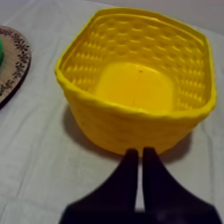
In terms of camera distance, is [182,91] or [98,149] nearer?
[98,149]

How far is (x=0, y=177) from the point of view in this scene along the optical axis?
26.1 cm

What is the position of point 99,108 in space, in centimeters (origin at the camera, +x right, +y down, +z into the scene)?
(-1.1, -0.4, 21.8)

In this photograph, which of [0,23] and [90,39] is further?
[0,23]

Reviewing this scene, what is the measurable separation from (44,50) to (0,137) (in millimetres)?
204

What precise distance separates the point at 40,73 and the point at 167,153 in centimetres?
24.8

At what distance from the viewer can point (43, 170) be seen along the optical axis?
0.276 meters

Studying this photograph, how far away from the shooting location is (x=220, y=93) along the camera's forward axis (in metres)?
0.406

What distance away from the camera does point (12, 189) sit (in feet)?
0.831

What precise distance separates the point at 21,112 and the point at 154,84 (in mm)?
224

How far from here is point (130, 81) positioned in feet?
1.285

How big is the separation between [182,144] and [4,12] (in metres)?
0.544

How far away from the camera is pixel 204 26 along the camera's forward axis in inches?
22.80

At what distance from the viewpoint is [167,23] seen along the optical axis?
0.353 m

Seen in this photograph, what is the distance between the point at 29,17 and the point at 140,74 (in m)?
0.333

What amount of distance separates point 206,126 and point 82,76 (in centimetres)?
20.8

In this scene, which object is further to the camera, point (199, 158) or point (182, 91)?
point (182, 91)

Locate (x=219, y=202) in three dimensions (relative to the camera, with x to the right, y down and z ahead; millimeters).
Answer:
(138, 120, 264)

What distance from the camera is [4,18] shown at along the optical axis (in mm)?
512

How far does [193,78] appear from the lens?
33.3 cm

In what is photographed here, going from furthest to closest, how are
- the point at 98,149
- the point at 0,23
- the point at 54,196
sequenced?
1. the point at 0,23
2. the point at 98,149
3. the point at 54,196

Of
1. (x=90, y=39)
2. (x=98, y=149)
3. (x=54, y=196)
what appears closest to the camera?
(x=54, y=196)

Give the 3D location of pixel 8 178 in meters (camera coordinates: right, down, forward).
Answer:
(-0.132, 0.081, 0.262)
